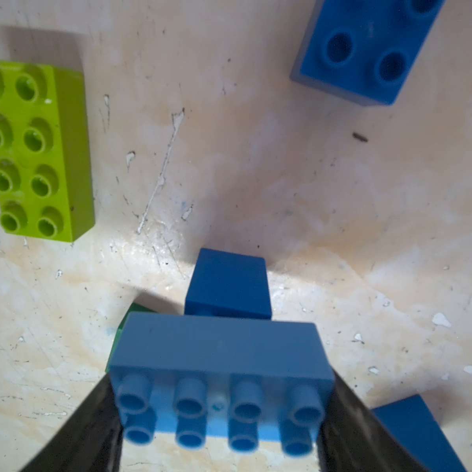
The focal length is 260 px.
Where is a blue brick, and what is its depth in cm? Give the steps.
Pixel: (235, 379)
Opposite edges: (110, 375), (331, 391)
Size in the image = sqrt((331 - 110)^2 + (391 - 375)^2) = 222 px
Actual size: about 6.4 cm
Depth = focal length * actual size / size in the image = 260 * 6.4 / 222 = 7.5 cm
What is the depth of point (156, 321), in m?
0.088
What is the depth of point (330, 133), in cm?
10.6
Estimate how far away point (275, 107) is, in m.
0.105
